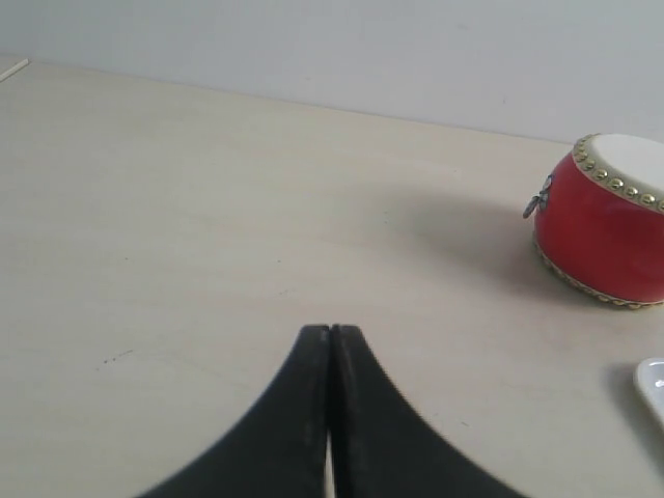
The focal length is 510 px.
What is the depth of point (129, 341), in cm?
32.8
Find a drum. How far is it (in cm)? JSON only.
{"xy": [608, 222], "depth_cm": 39.1}
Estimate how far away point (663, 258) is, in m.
0.383
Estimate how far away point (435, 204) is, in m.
0.520
